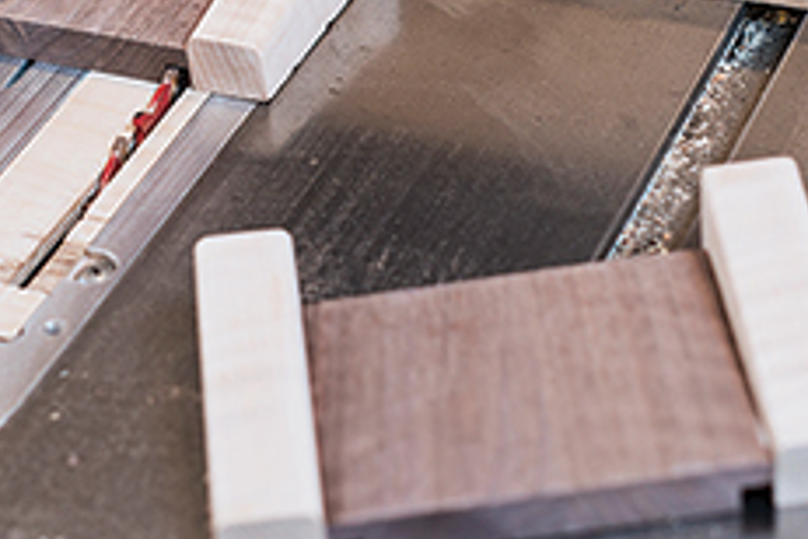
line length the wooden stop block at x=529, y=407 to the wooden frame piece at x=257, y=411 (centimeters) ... 6.8
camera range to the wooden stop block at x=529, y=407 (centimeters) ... 65.5
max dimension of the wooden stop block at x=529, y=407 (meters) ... 0.107
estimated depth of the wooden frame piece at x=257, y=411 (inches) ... 25.8
